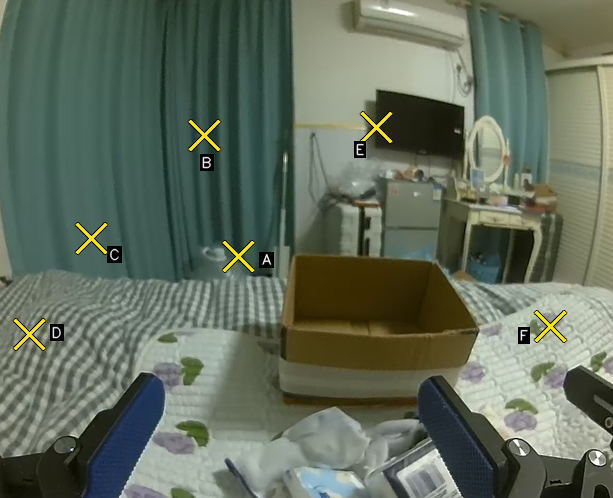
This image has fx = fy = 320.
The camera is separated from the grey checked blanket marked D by 32.0 centimeters.
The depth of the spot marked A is 231.3 centimeters.
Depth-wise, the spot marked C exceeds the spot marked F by 72.8 centimeters.
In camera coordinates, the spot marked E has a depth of 208.8 centimeters.
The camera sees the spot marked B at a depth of 208.0 centimeters.
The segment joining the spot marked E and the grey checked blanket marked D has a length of 218.9 centimeters.
